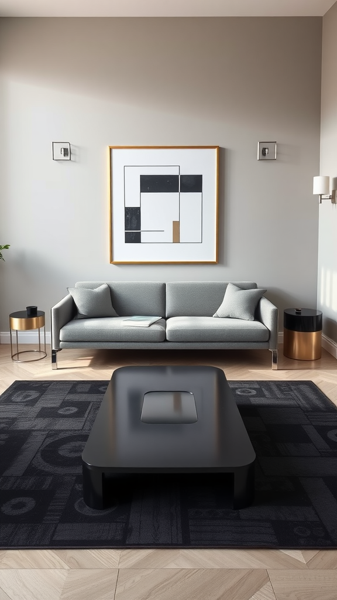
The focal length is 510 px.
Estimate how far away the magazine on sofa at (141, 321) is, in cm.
469.1
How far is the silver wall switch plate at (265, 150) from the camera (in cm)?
516.0
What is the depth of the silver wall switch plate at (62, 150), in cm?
517.6
